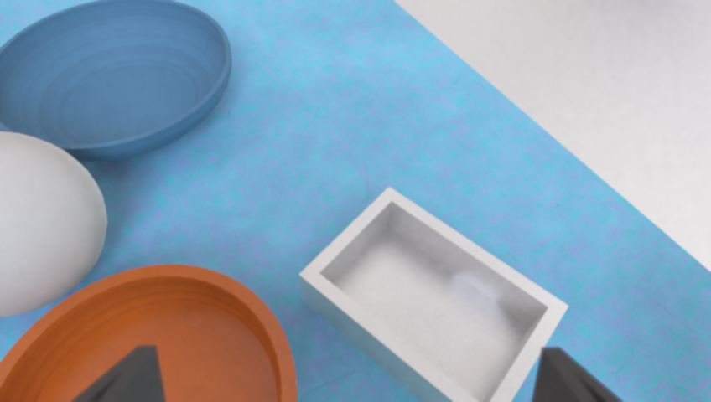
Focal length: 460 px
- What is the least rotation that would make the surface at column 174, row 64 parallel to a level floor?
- around 29 degrees
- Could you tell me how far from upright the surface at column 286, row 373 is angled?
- around 90 degrees
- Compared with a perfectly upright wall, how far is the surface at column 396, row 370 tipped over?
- around 0 degrees
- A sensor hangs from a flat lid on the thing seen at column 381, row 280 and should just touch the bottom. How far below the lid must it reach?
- around 0.8 inches
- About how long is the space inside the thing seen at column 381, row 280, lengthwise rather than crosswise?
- around 2.8 inches
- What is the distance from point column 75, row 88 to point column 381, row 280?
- around 7.8 inches
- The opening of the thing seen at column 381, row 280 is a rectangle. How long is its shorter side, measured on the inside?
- around 1.7 inches
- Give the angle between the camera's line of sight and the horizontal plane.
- around 54 degrees
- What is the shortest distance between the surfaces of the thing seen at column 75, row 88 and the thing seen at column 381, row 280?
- around 3.5 inches
